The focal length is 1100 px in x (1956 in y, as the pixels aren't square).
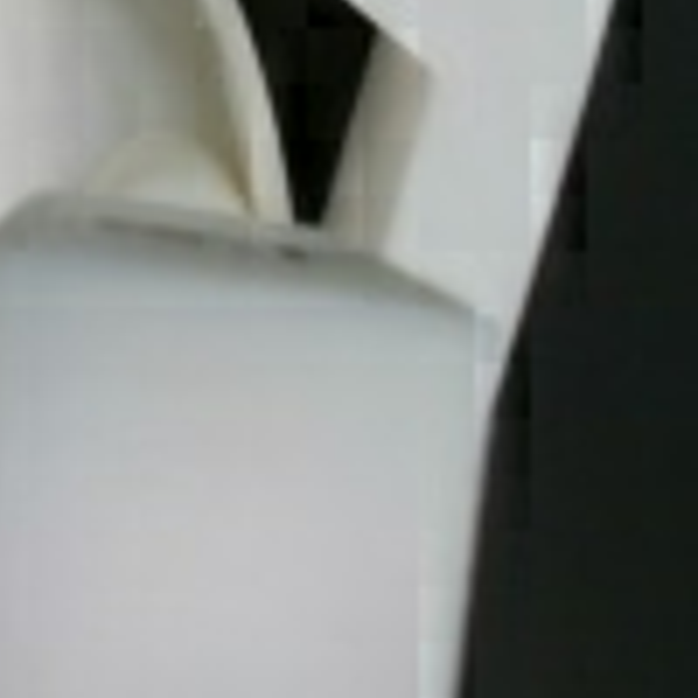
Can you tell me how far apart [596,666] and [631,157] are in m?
0.052

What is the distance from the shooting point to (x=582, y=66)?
6.12 inches

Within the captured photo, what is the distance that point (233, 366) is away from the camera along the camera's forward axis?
0.240 feet

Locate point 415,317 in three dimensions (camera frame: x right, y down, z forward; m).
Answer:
(0.004, -0.001, 0.074)

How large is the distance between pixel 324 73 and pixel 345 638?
4.09 inches

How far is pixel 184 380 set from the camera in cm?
7.3

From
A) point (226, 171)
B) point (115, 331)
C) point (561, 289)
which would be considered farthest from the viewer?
point (561, 289)

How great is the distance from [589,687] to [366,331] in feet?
0.469

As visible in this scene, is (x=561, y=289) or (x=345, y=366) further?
(x=561, y=289)

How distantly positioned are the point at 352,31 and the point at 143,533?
10.8 cm

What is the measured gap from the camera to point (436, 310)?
75 mm

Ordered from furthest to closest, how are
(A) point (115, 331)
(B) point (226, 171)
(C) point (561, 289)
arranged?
(C) point (561, 289)
(B) point (226, 171)
(A) point (115, 331)

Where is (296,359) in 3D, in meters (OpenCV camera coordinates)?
(-0.003, 0.000, 0.074)

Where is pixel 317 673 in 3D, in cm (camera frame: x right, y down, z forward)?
(-0.2, 1.3, 7.9)

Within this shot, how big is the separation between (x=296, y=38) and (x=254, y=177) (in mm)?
31

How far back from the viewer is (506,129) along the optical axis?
15.4 cm

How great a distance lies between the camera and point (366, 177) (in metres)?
0.166

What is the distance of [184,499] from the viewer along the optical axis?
7.4 centimetres

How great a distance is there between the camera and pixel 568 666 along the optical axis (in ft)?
0.673

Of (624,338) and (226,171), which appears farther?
(624,338)

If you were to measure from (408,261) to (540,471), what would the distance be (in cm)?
5.4

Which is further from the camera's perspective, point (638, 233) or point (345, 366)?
point (638, 233)

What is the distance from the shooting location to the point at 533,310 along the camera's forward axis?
0.193m
